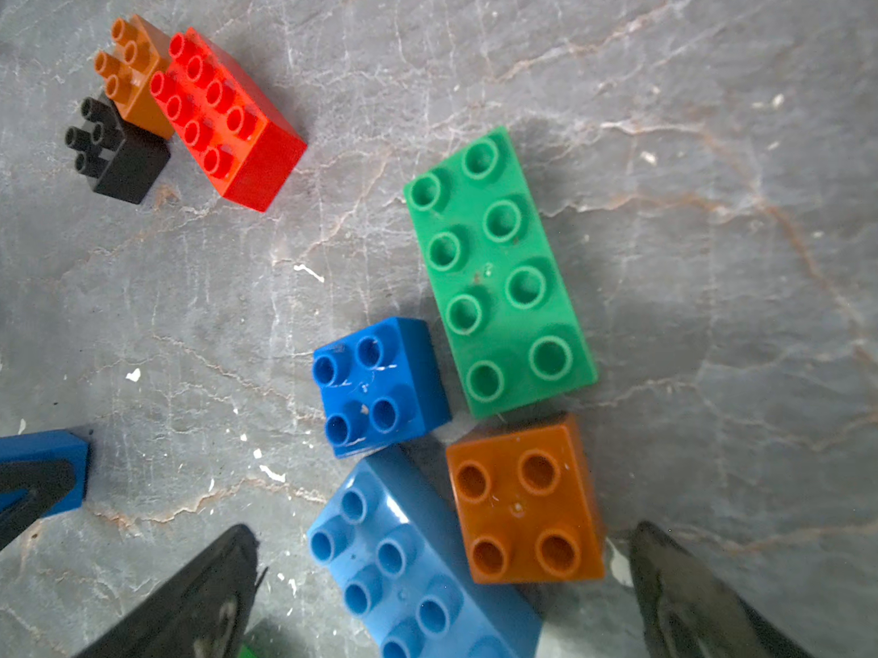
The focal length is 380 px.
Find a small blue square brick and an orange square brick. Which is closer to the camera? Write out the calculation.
Small blue square brick: pixel (373, 371), depth ≈ 11.1 cm
Orange square brick: pixel (521, 480), depth ≈ 8.7 cm
Comparison: 8.7 < 11.1
Closer: orange square brick
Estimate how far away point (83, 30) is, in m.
0.222
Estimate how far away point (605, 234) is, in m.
0.104
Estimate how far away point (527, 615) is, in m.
0.104
